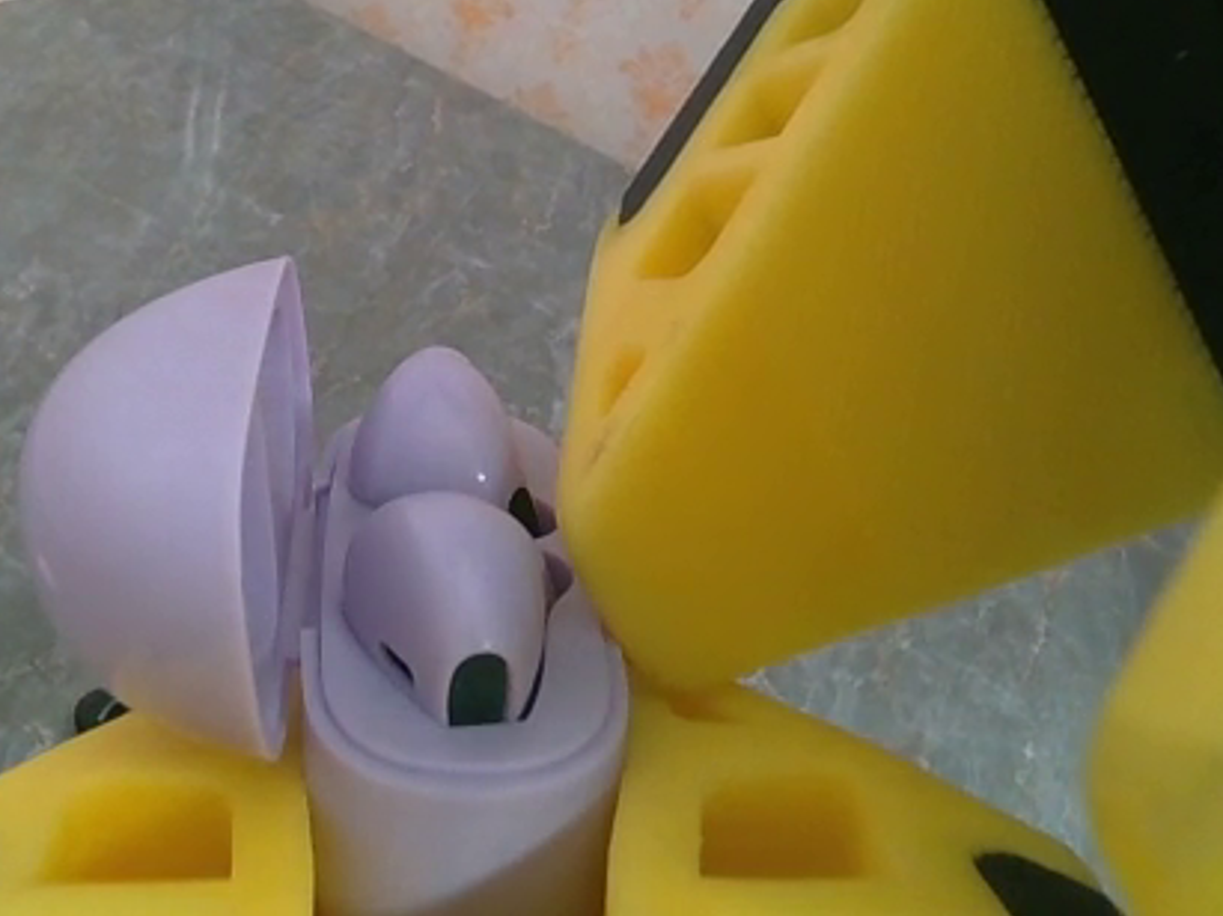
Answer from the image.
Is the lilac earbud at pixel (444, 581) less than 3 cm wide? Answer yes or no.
Yes
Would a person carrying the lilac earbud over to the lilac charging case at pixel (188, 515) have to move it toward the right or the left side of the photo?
Left
